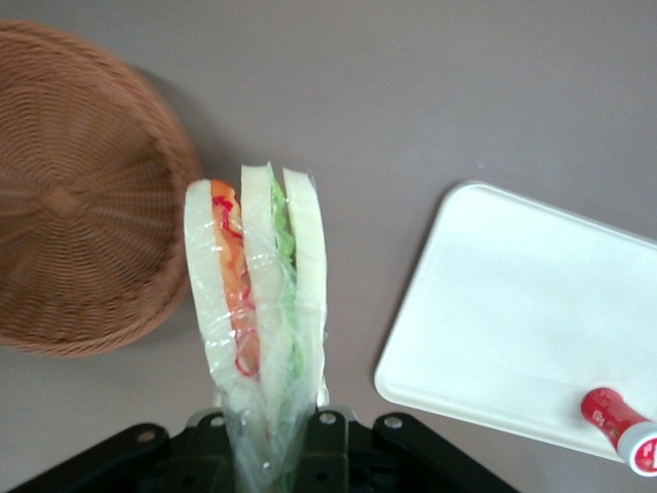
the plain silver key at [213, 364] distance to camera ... No plain silver key in view.
camera depth of the empty basket ... 38.3 cm.
pixel of the tray ... [513, 298]
